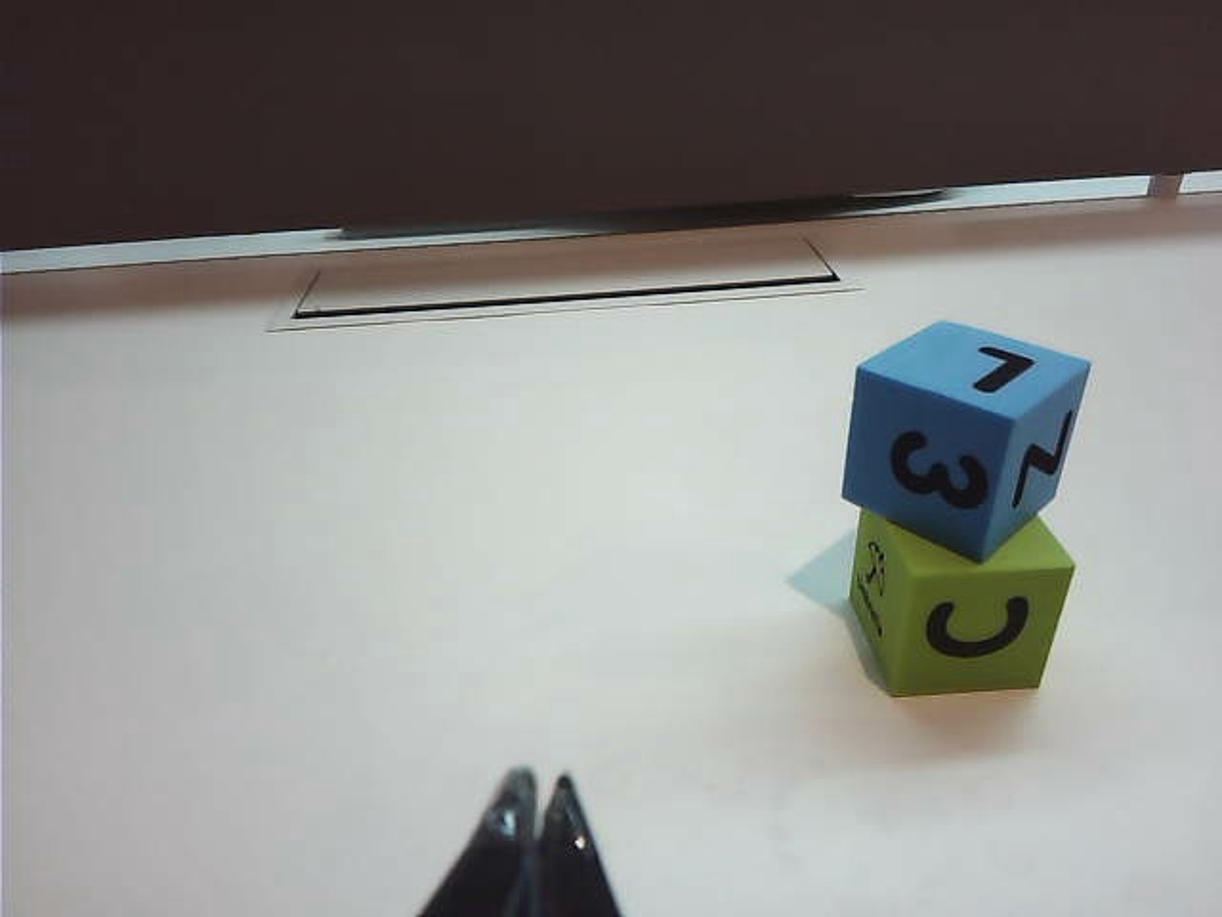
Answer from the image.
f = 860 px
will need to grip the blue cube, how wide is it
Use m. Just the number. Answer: 0.067
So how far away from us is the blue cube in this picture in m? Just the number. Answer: 0.249
